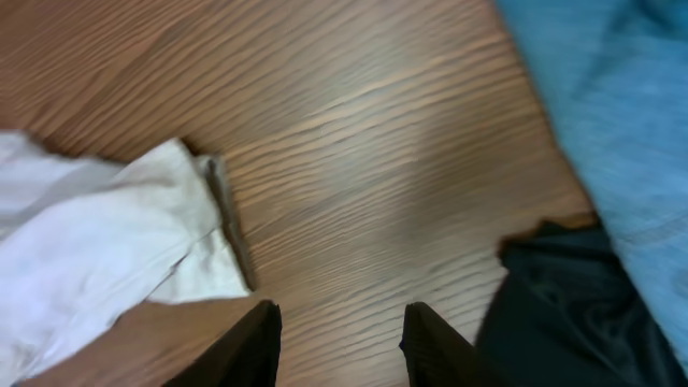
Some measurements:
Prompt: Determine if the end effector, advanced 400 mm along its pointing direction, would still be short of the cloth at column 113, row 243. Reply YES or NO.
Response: NO.

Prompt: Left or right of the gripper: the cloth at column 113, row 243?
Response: Left.

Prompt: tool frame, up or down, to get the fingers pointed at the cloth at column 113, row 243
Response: Down.

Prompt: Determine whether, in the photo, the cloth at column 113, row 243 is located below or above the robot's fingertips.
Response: Above.

